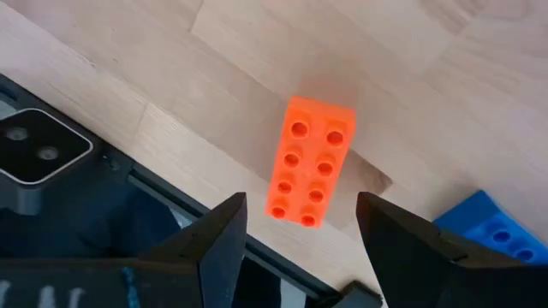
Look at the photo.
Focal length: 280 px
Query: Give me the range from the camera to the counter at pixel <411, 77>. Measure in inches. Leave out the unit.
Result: 5.1
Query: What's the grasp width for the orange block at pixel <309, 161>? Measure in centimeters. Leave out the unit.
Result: 3.2
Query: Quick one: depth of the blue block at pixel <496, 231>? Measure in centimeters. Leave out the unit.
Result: 13.6
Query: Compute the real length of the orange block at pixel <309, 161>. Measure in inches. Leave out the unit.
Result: 2.7
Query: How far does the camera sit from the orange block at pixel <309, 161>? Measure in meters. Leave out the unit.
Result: 0.138
